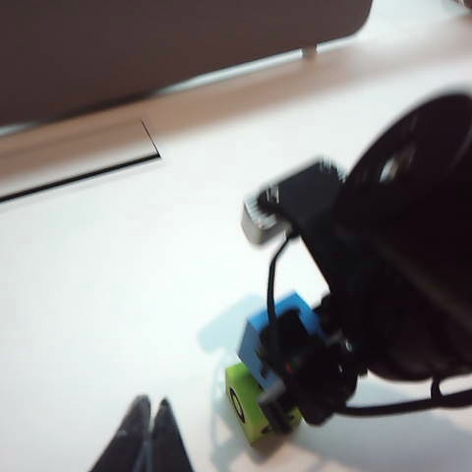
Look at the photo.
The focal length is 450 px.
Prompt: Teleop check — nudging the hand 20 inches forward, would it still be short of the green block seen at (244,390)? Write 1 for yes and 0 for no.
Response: 0

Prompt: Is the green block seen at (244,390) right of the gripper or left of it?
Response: Right, that's it.

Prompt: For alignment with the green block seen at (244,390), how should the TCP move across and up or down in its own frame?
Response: It's 1.8 inches right and 8.2 inches down.

